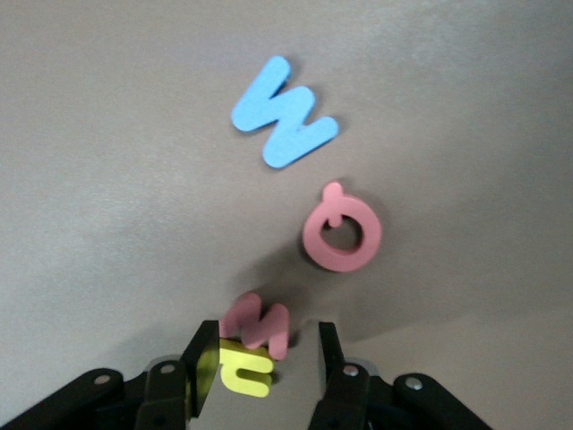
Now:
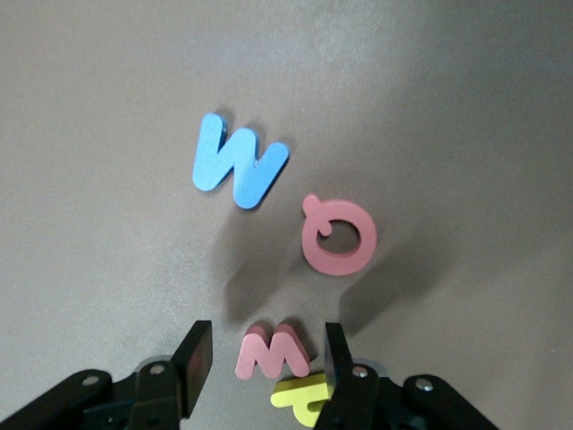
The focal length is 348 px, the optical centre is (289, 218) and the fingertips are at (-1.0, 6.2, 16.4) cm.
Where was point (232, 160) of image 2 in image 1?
[279, 113]
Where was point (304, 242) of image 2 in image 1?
[309, 224]
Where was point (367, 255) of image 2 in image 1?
[360, 262]
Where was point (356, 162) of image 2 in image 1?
[392, 173]
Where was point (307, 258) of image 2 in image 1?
[304, 240]
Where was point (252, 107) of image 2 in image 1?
[323, 71]
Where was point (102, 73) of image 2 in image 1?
out of view
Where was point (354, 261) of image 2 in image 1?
[345, 261]
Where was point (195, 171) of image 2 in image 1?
[238, 106]
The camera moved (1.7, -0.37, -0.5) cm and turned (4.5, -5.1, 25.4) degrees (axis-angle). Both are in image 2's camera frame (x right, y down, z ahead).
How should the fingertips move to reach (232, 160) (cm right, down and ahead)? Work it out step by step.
Match in image 1: (279, 113)
Lens distortion: small
Corrected for the turn = (279, 113) rotated by (-4.5, 5.1, -25.4) degrees = (272, 149)
Parallax in x = 272 - 232 = 40 px
Pixels from centre = 272 - 289 = -17 px
Depth = (focal length · move right - pixels from centre · move ahead) / parallax = (348 · 1.7 - (-17) · (-0.5)) / 40 = (591.6 - 8.5) / 40 = 583.1 / 40 = 14.6 cm
Right of the camera = (x - centre x) · depth / focal length = (232 - 289) · 14.6 / 348 = -2.4 cm
Down from the camera = (y - centre y) · depth / focal length = (160 - 218) · 14.6 / 348 = -2.4 cm
Offset = (right, down, depth) - fingertips = (-2.4, -2.4, 14.6) - (-1.0, 6.2, 16.4) = (-1.4, -8.6, -1.8) cm
Between the fingers? no
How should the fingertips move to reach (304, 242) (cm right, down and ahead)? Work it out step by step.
Match in image 1: (309, 224)
Lens distortion: small
Corrected for the turn = (309, 224) rotated by (-4.5, 5.1, -25.4) degrees = (346, 235)
Parallax in x = 346 - 304 = 42 px
Pixels from centre = 346 - 289 = 57 px
Depth = (focal length · move right - pixels from centre · move ahead) / parallax = (348 · 1.7 - 57 · (-0.5)) / 42 = (591.6 - (-28.5)) / 42 = 620.1 / 42 = 14.8 cm
Right of the camera = (x - centre x) · depth / focal length = (304 - 289) · 14.8 / 348 = 0.6 cm
Down from the camera = (y - centre y) · depth / focal length = (242 - 218) · 14.8 / 348 = 1.0 cm
Offset = (right, down, depth) - fingertips = (0.6, 1.0, 14.8) - (-1.0, 6.2, 16.4) = (1.6, -5.2, -1.6) cm
Between the fingers? no
